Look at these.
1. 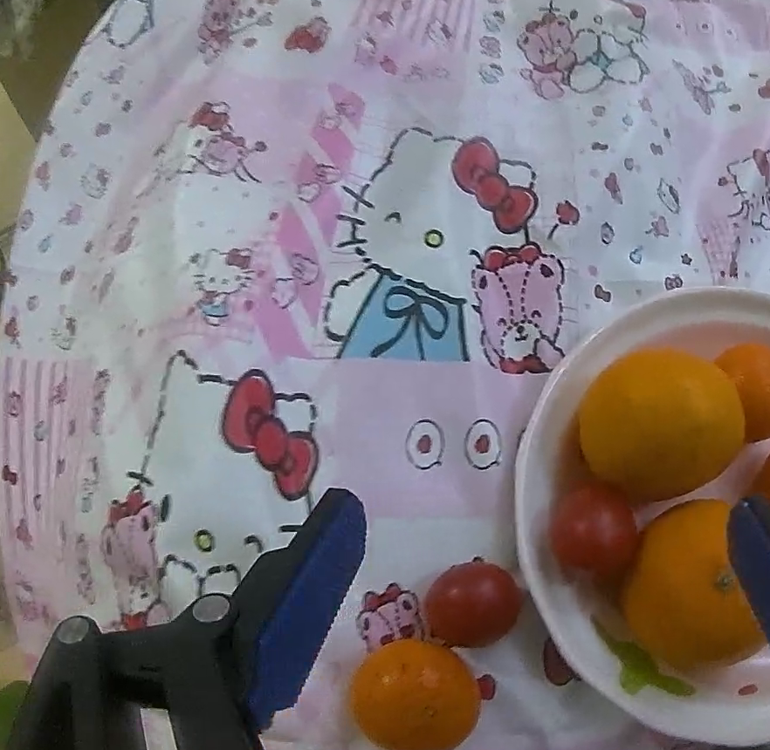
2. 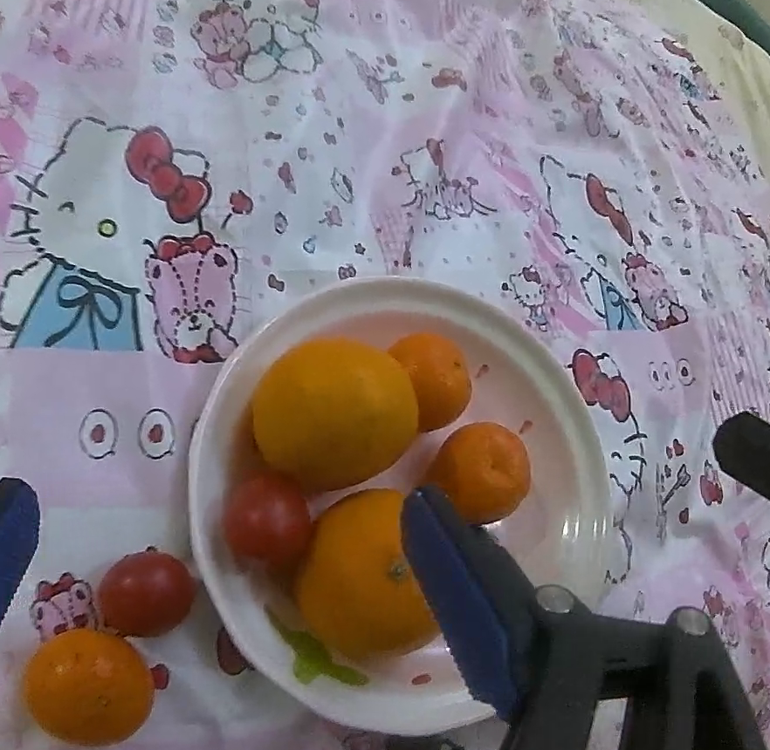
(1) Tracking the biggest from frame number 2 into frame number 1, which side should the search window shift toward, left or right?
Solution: right
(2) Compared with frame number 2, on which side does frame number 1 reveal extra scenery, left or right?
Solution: left
